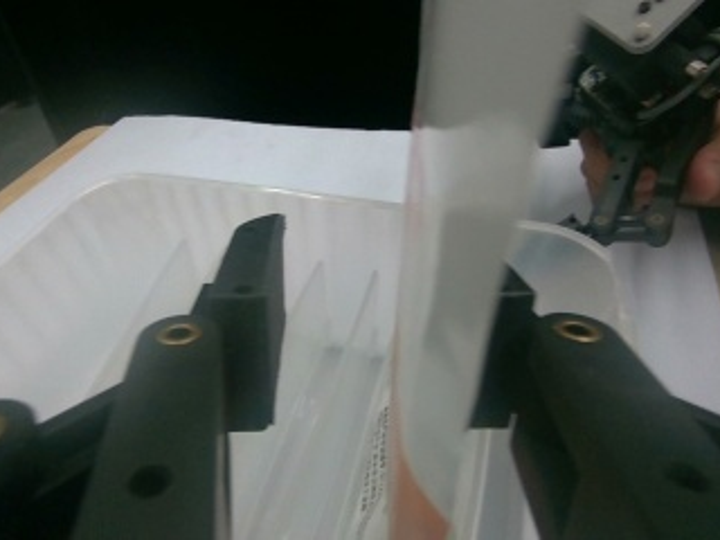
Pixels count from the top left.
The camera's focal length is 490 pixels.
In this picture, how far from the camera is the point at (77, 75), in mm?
It's about 1200 millimetres away.
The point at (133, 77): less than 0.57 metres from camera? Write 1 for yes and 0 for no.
0
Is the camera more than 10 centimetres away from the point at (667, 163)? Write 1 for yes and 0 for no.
1
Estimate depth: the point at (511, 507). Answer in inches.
It's roughly 8.2 inches from the lens.
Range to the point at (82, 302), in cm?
Close to 23.3 centimetres.
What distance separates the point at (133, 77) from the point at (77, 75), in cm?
19.4 centimetres
